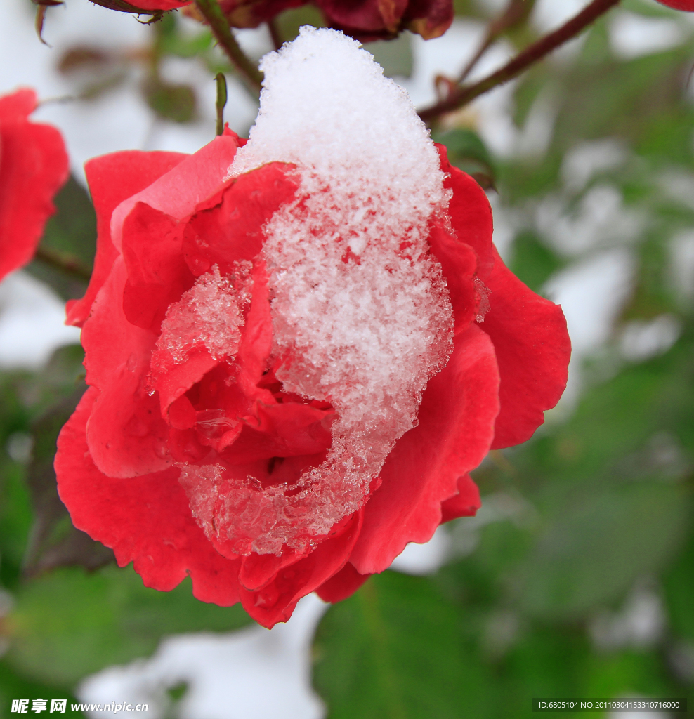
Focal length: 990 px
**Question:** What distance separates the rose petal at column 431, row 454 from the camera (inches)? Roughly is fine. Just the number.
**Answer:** 6

